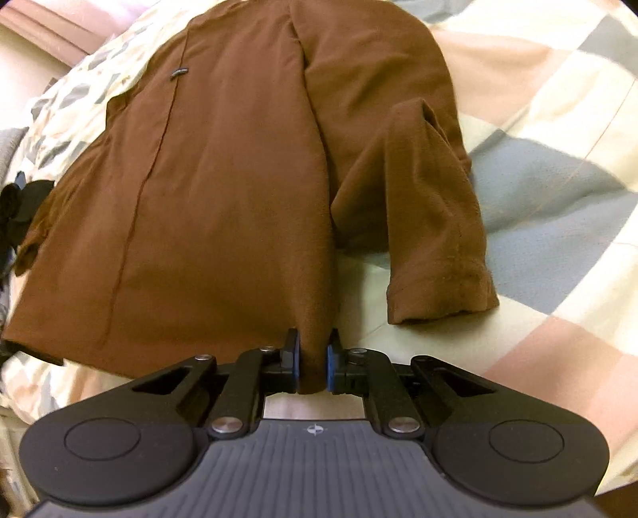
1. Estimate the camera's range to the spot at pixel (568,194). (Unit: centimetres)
I'd say 14.1 centimetres.
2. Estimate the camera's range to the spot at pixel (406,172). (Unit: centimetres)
I'd say 11.7 centimetres.
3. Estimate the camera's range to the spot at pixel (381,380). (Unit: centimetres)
I'd say 7.7 centimetres.
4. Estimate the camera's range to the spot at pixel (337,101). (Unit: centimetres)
I'd say 20.1 centimetres.
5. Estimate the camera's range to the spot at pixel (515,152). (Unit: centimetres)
I'd say 15.8 centimetres.
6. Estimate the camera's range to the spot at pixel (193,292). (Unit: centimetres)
I'd say 20.3 centimetres.
